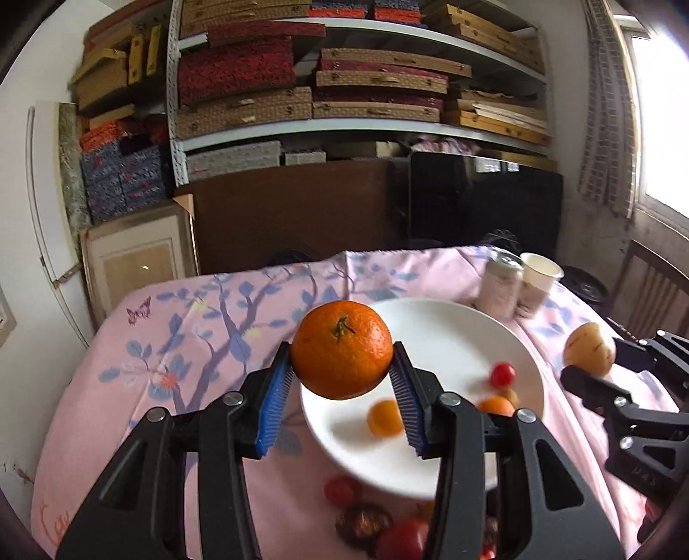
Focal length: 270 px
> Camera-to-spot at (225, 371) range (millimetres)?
284 mm.
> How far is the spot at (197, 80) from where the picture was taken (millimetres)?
622 mm.
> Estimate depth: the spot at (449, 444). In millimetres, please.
60 mm.
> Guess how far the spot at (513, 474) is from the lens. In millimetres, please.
48 mm.
